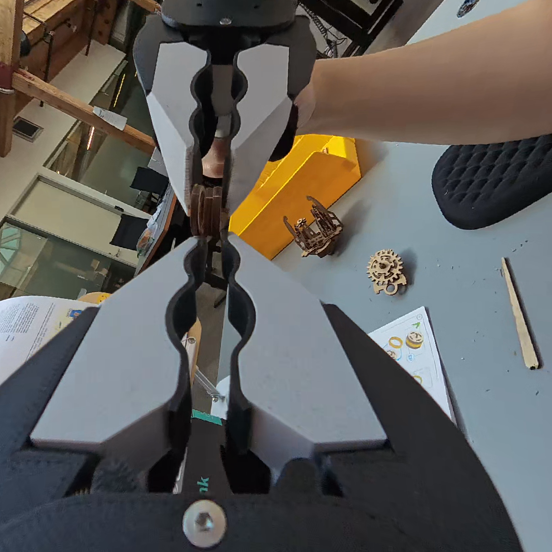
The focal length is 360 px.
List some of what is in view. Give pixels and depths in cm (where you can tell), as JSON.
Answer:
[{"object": "wooden gear assembly", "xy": [386, 270], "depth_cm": 46.5}, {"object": "instruction sheet", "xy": [412, 347], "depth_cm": 41.8}, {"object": "wooden stick", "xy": [520, 314], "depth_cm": 34.4}, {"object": "yellow box", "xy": [294, 192], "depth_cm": 63.3}, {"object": "part-built wooden model", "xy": [315, 230]}]

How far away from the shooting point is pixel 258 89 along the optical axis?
0.530ft

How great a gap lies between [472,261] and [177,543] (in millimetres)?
413

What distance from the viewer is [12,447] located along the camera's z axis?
57 mm

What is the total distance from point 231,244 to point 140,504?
0.08 meters

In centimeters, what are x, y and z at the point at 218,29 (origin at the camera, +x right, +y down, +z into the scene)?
(-3.1, -12.6, 18.2)

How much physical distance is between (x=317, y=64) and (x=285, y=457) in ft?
0.95

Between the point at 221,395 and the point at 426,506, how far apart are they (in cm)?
69.2

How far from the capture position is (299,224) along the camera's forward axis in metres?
0.58

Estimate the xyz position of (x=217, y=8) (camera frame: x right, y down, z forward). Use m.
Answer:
(-0.033, -0.143, 0.189)

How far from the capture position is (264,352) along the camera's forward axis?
0.271 feet

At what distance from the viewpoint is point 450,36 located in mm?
312

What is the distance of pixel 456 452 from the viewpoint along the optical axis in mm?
69

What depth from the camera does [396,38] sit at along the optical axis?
2305 millimetres

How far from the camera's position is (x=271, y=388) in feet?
0.25
